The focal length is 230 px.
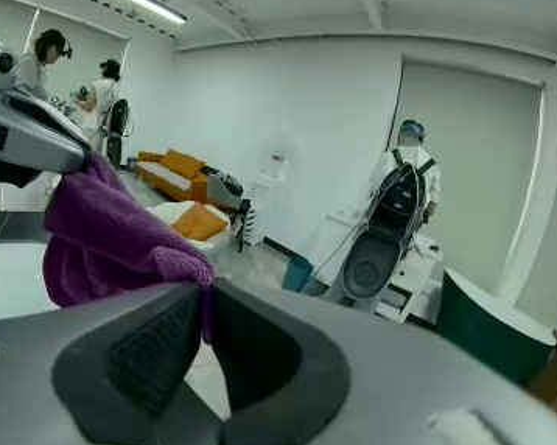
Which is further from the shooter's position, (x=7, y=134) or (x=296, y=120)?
(x=296, y=120)

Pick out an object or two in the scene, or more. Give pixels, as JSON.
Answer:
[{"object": "purple towel", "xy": [106, 240]}]

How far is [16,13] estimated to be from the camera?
3.645 feet

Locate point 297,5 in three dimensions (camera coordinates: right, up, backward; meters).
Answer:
(0.418, 2.469, -2.105)

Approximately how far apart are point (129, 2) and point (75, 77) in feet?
5.347

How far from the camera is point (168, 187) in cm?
326.8

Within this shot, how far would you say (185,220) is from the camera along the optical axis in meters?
2.209

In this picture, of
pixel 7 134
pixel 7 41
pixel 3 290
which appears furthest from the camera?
pixel 7 41

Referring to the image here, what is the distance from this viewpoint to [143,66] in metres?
3.257

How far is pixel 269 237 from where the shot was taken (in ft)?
10.739

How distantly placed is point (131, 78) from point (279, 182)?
3.405m

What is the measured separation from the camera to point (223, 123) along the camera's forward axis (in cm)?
341.0

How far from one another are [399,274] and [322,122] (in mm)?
1832

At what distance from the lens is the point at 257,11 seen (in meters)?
2.344

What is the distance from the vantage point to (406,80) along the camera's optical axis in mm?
2358

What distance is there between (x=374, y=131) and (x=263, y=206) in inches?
60.57

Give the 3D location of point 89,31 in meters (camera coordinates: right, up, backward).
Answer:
(-3.033, 3.148, -2.219)

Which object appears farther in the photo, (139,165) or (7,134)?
(139,165)
